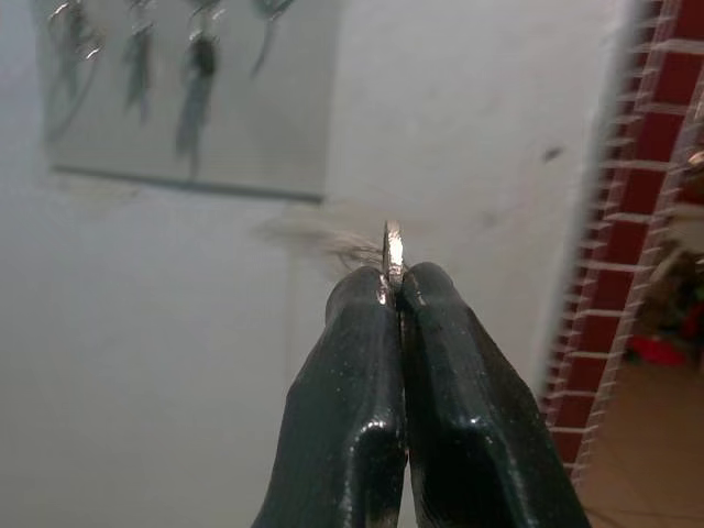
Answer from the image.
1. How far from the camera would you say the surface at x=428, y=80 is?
Approximately 44.8 cm.
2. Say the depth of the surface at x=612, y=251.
Approximately 46.3 cm.
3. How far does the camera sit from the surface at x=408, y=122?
Approximately 46.1 cm.
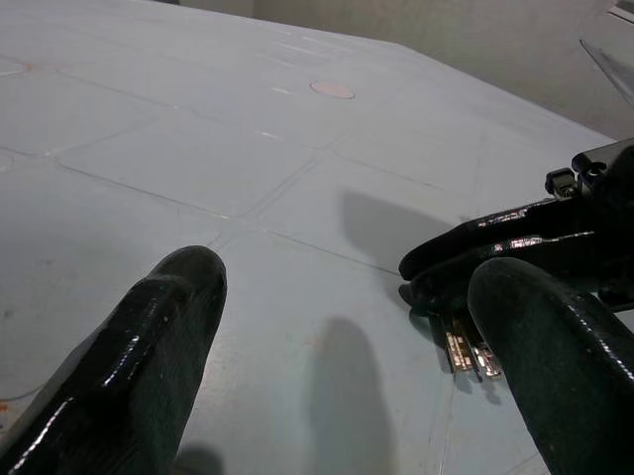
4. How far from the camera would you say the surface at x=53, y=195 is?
Approximately 16.9 cm.
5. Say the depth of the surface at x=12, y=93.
Approximately 23.8 cm.
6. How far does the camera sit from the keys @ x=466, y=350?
Approximately 14.9 cm.
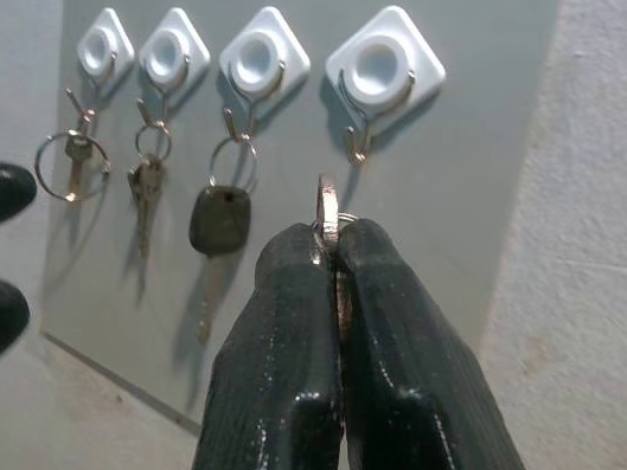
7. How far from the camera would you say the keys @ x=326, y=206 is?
Approximately 11.0 cm.
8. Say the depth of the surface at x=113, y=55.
Approximately 26.5 cm.
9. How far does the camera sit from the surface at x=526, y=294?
Approximately 18.5 cm.
